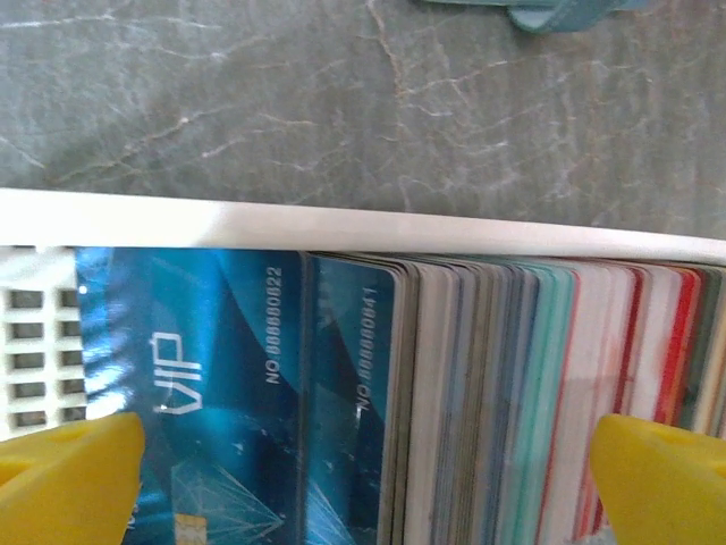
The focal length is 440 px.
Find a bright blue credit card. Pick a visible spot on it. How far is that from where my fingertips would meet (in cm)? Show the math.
Where the fingertips would meet: pixel (369, 435), depth ~ 9.3 cm
Bright blue credit card: pixel (193, 334), depth ~ 9.6 cm
Ahead = object depth - fingertip depth = 9.6 - 9.3 = 0.3 cm
Right of the fingertips ~ -3.8 cm
Down from the fingertips ~ -2.1 cm
Total distance = sqrt(ahead**2 + right**2 + down**2) = sqrt(0.3**2 + (-3.8)**2 + (-2.1)**2) = 4.4 cm
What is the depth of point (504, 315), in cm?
10.1
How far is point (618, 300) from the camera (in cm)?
12.0
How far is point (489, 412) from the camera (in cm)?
10.5
